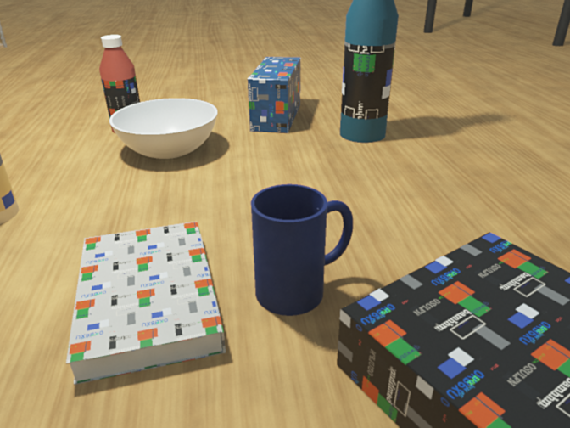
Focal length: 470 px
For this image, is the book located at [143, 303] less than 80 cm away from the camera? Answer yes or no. Yes
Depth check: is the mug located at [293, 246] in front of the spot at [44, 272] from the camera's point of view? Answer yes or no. Yes
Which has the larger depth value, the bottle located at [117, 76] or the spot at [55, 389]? The bottle located at [117, 76]
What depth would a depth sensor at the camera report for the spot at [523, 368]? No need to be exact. Approximately 30 cm
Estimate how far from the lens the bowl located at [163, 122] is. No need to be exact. Approximately 79 cm
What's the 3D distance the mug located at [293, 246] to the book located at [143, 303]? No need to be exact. Approximately 14 cm
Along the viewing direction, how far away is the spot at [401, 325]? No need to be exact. Approximately 33 cm
